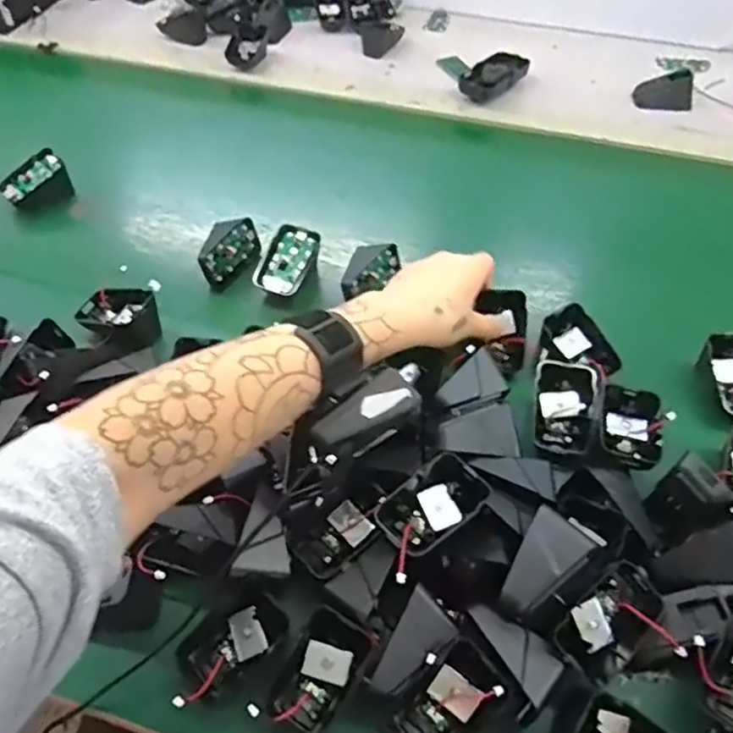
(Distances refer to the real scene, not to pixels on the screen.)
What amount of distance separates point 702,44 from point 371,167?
53.3 centimetres

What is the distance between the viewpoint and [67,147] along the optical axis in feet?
3.159

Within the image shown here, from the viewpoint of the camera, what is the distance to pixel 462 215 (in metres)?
0.855

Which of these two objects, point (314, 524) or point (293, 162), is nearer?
point (314, 524)

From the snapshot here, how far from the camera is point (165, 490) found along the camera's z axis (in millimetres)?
315

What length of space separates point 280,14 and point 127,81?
0.244m

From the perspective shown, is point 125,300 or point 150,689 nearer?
point 150,689

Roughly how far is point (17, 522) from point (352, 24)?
88.4 cm

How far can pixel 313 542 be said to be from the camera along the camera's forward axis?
425 millimetres

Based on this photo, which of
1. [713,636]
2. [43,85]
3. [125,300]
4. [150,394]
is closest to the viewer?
[150,394]

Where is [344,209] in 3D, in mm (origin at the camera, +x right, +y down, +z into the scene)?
(-30, -217, 871)

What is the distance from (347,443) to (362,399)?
0.028 m

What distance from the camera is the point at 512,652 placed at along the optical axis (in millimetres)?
364

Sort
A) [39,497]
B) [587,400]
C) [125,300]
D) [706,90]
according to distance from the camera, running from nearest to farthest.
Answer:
[39,497] → [587,400] → [125,300] → [706,90]

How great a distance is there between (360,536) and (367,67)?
2.258ft

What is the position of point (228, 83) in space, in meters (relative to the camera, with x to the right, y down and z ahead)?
(-0.188, -0.387, 0.861)

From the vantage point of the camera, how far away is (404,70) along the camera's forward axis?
2.828 feet

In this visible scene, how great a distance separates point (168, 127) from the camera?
905 mm

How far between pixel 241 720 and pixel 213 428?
0.191 metres

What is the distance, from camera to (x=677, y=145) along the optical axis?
0.761 m

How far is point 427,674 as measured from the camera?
373mm

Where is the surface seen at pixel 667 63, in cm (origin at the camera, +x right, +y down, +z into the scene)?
(41.9, -42.1, 87.6)

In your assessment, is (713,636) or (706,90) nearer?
(713,636)
